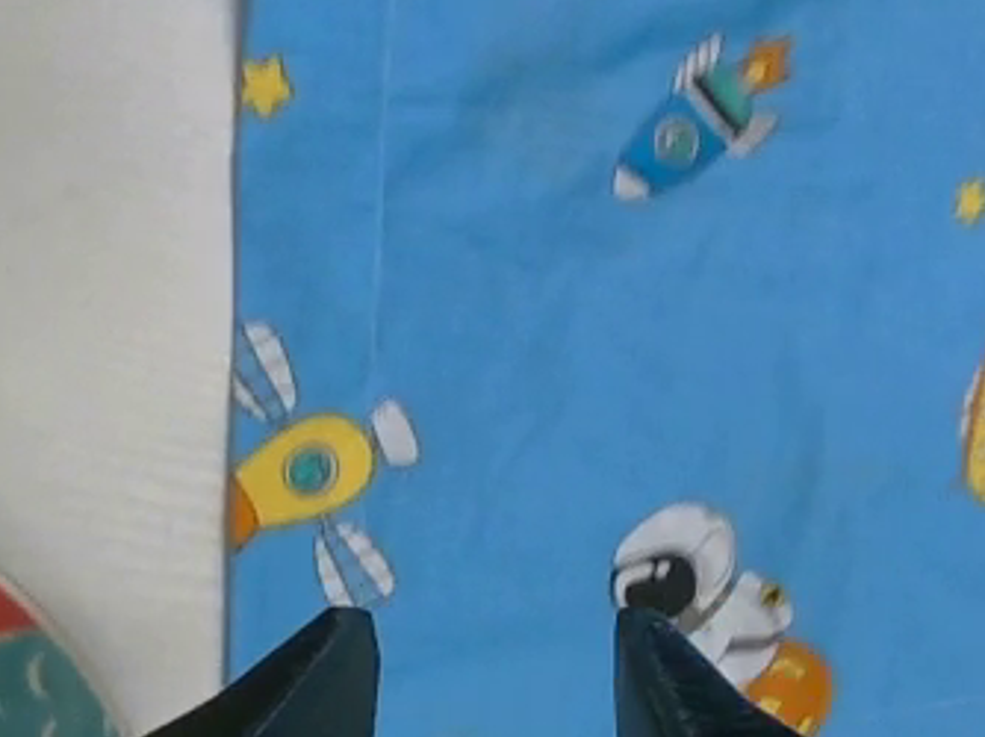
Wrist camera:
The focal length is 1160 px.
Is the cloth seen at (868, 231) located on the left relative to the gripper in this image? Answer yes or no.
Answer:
no
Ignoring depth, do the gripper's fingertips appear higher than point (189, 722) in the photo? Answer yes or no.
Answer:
yes
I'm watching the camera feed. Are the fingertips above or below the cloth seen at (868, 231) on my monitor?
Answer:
below
